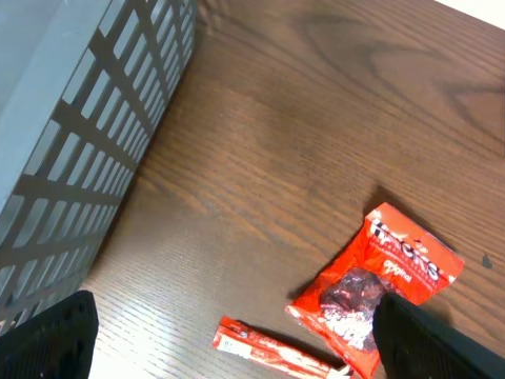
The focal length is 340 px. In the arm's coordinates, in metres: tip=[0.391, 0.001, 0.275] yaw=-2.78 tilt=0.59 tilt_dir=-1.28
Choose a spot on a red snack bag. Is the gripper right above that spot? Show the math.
Red snack bag: at (395, 259)
Spot straight below the gripper: (219, 255)
Offset right in the picture ~ 0.179 m
Offset up in the picture ~ -0.001 m
Picture right, in the arm's axes = (cos(yaw), sin(yaw)) = (cos(-2.78), sin(-2.78)) = (-0.935, -0.354)
Picture up, in the arm's axes = (-sin(yaw), cos(yaw)) = (0.354, -0.935)
Move = offset right * picture right + offset up * picture up = 0.179 * (-0.935, -0.354) + (-0.001) * (0.354, -0.935) = (-0.168, -0.062) m
New position = tip + move = (0.391, 0.001) + (-0.168, -0.062) = (0.223, -0.061) m
Length of the move = sqrt((-0.168)**2 + (-0.062)**2) = 0.179 m
Lined up (within 0.02 m)? 0.179 >= 0.02, so no
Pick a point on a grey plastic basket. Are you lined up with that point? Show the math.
Grey plastic basket: at (35, 116)
Spot straight below the gripper: (219, 255)
Offset right in the picture ~ -0.069 m
Offset up in the picture ~ 0.061 m
Picture right, in the arm's axes = (cos(yaw), sin(yaw)) = (cos(-2.78), sin(-2.78)) = (-0.935, -0.354)
Picture up, in the arm's axes = (-sin(yaw), cos(yaw)) = (0.354, -0.935)
Move = offset right * picture right + offset up * picture up = -0.069 * (-0.935, -0.354) + 0.061 * (0.354, -0.935) = (0.086, -0.033) m
New position = tip + move = (0.391, 0.001) + (0.086, -0.033) = (0.477, -0.032) m
Length of the move = sqrt(0.086**2 + (-0.033)**2) = 0.092 m
Lined up (within 0.02 m)? 0.092 >= 0.02, so no
